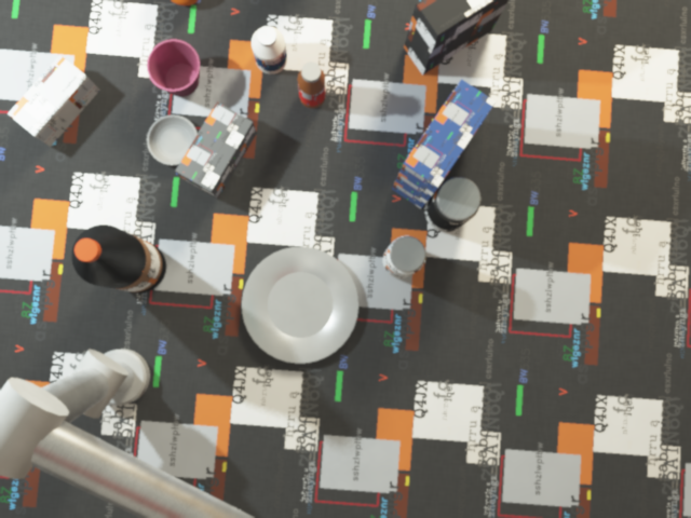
Input: Which of the bowl seen at (171, 138) and the bottle seen at (118, 259) is at the front, depth-wise?
Output: the bottle
Input: is the camera less than 2.3 meters away from the jar seen at (404, 257)
Output: yes
Input: How far away does the box seen at (448, 28) sit from the point where this was shot, in m? No need to be exact.
Output: 1.2 meters
Input: Please verify whether the lens is less than 0.5 meters from pixel (131, 493).
Output: no
Input: Give the depth of pixel (247, 148) relative to the camera. I need it in m. No need to be exact.
Output: 1.4 meters
Input: Can you tell how far pixel (534, 138) is from the camera, in m? No need to be exact.
Output: 1.4 meters
Input: From the camera, how far is pixel (482, 18), in m? No need to be exact.
Output: 1.3 meters
